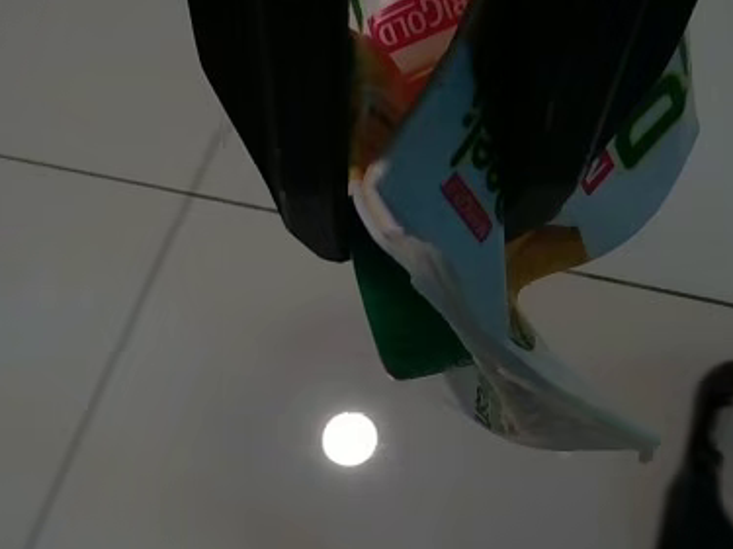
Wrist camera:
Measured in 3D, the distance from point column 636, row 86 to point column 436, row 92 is 0.7 inches.
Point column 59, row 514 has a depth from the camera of 26.4 inches.
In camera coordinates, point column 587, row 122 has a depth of 3.0 inches.
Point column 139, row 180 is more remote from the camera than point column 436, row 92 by 27.2 inches.
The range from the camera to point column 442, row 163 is 3.1 inches.
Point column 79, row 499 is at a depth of 26.4 inches.
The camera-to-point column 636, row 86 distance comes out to 2.9 inches.
